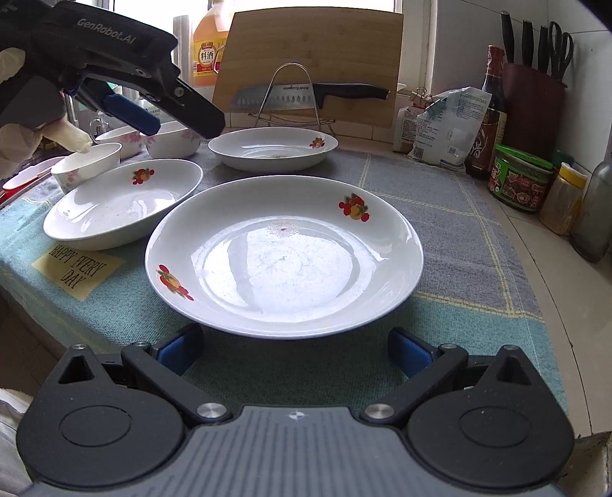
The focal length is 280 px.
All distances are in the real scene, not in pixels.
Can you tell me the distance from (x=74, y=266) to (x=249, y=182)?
7.11 inches

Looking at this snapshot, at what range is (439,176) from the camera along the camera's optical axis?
0.38 metres

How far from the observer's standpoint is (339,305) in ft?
0.54

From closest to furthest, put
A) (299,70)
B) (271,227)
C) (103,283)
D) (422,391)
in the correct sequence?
(422,391), (103,283), (271,227), (299,70)

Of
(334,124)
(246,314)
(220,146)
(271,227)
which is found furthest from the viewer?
(334,124)

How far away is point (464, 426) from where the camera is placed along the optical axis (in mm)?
44

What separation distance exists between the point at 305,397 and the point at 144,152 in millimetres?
524

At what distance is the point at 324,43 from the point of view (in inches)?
16.20

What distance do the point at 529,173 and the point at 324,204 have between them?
31.2 centimetres

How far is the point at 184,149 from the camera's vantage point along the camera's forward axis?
390mm

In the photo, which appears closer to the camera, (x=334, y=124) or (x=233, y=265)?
(x=233, y=265)

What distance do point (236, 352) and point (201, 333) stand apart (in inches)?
0.89

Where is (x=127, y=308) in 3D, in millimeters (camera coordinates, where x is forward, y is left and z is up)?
(164, 113, -31)

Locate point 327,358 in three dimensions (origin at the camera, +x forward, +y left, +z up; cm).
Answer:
(14.5, -1.6, -5.1)

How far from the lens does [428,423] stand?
0.157ft

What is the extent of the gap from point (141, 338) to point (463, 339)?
196 millimetres

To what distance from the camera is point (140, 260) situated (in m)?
0.20

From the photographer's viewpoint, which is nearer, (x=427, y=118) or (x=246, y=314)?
(x=246, y=314)

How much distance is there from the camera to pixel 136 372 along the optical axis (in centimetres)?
7.1

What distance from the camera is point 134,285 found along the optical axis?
0.18m

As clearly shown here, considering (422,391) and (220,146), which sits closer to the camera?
(422,391)

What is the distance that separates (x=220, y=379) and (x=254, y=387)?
18 millimetres

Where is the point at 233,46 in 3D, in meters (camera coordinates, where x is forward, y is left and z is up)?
(0.455, 0.132, 0.449)
